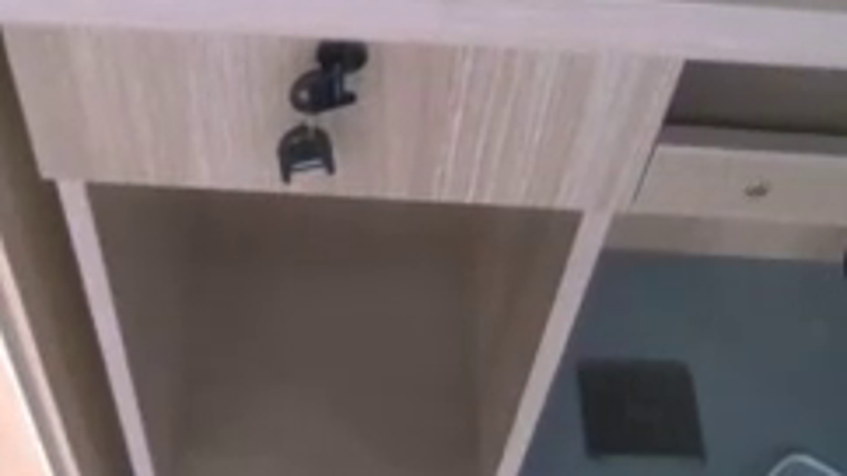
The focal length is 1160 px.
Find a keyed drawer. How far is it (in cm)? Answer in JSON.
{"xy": [470, 127], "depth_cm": 50.0}
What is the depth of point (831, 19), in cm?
42.3
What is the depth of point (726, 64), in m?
0.483
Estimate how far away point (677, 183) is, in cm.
52.8
